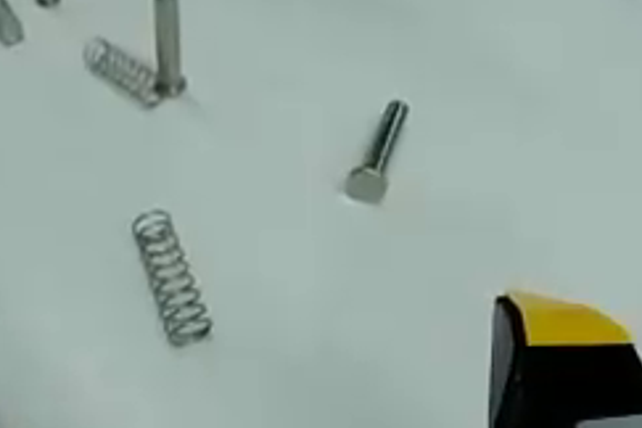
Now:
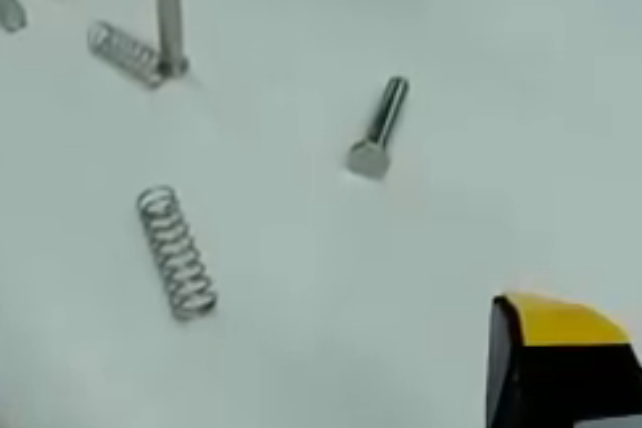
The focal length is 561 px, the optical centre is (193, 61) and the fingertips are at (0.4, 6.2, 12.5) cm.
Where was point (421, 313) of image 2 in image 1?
[417, 334]
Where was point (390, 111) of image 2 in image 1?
[388, 135]
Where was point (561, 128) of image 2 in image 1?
[559, 147]
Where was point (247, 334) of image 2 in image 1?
[243, 358]
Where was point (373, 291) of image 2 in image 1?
[370, 315]
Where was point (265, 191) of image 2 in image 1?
[262, 214]
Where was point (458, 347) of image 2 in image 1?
[454, 364]
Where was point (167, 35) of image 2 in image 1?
[165, 56]
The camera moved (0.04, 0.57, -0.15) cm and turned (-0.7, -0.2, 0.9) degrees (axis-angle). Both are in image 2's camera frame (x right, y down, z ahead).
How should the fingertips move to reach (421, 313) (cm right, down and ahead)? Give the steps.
In image 1: (417, 334)
Lens distortion: too large to triangulate
Depth by eye ≈ 16.8 cm
Right of the camera ≈ 7.8 cm
Down from the camera ≈ 8.7 cm
From the fingertips = (right, down, depth) − fingertips = (7.8, 8.7, 16.8) − (0.4, 6.2, 12.5) = (7.4, 2.5, 4.3) cm
Would closing now pinch that exact spot? no
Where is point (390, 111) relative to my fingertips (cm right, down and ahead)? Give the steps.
In image 1: (388, 135)
Lens distortion: too large to triangulate
Depth by eye ≈ 24.0 cm
Right of the camera ≈ 8.8 cm
Down from the camera ≈ 2.3 cm
From the fingertips = (right, down, depth) − fingertips = (8.8, 2.3, 24.0) − (0.4, 6.2, 12.5) = (8.4, -3.9, 11.5) cm
Would closing now pinch that exact spot? no
